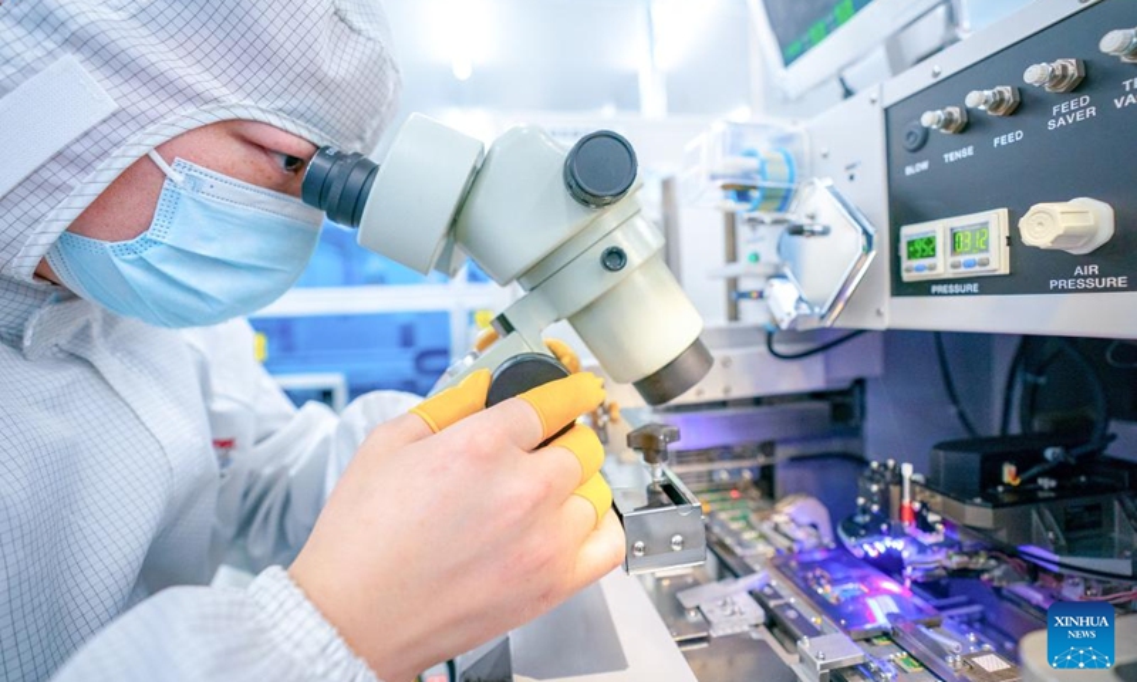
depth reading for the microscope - 318 mm
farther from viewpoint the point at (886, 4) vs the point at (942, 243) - the point at (886, 4)
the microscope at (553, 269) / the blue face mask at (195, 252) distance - 190 mm
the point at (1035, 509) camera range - 338 mm
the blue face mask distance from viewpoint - 347 mm
